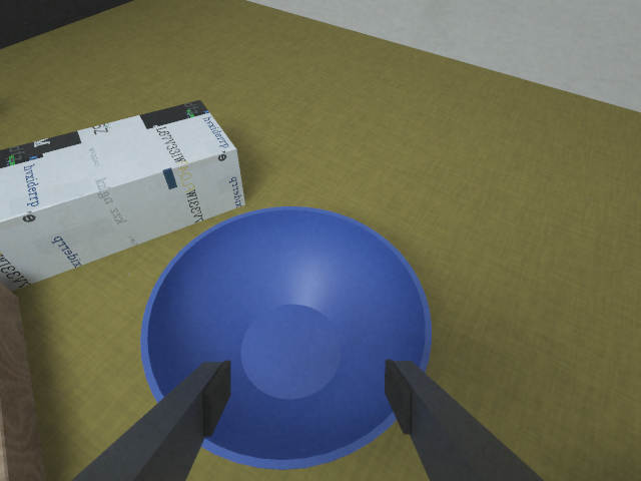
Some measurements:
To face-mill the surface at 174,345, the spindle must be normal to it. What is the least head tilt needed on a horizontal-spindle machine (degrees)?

34

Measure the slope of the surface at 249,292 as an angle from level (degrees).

39

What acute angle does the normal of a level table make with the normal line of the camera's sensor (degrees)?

40

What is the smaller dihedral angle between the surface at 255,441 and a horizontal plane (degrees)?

51

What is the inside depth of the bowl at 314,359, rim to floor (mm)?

52

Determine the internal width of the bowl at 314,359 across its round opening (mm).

147

